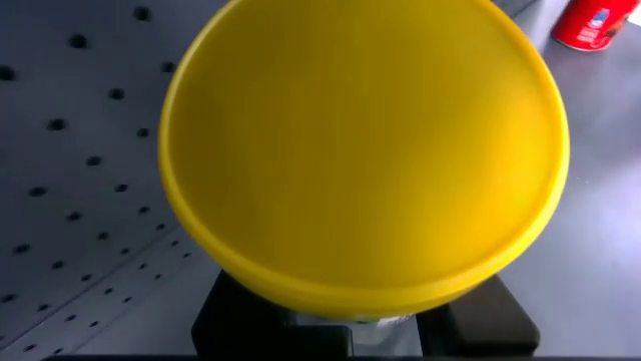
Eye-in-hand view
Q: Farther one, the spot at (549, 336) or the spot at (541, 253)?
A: spot at (541, 253)
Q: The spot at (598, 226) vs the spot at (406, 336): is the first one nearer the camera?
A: no
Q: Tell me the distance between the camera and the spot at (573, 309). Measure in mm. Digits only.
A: 241
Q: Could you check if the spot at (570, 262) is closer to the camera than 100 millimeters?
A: no
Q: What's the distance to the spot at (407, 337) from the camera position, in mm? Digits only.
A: 232
